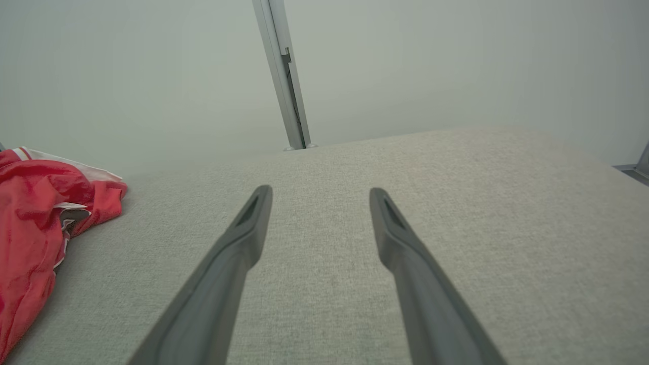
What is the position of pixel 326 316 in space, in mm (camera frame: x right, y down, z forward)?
(2, 93, 167)

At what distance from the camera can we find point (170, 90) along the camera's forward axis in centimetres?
64.0

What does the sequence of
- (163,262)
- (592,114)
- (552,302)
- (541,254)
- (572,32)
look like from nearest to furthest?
(552,302) → (541,254) → (163,262) → (572,32) → (592,114)

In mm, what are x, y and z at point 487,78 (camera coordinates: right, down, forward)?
(401, -247, 594)

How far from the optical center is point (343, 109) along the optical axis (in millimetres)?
651

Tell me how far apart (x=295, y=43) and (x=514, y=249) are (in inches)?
22.73

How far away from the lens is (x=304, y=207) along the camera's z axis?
0.26 metres

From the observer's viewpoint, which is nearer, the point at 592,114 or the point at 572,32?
the point at 572,32

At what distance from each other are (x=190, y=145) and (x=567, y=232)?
0.80 meters

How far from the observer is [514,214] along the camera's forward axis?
0.21m

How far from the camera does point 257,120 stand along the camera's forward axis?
67.4 centimetres

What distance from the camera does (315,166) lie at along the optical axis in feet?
1.13

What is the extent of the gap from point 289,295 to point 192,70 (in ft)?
2.08

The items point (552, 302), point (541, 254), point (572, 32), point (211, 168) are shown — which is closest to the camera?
point (552, 302)

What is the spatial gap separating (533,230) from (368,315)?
0.15 meters

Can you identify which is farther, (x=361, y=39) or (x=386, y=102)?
(x=386, y=102)

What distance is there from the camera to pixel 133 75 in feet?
2.04

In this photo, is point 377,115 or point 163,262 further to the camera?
point 377,115

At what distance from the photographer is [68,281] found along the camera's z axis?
22.7 centimetres

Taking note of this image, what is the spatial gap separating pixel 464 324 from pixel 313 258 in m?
0.16

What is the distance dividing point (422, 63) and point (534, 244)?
52.1cm

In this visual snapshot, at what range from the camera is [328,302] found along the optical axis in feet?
0.57

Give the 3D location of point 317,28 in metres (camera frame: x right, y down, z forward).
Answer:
(-0.013, -0.342, 0.555)
